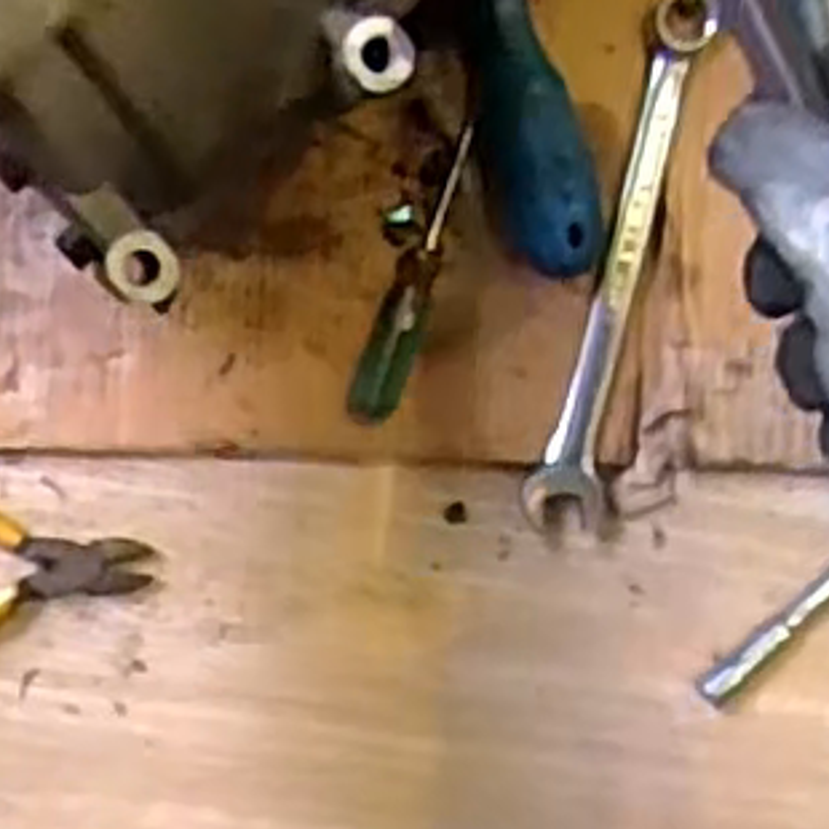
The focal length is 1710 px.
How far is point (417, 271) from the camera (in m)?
0.509
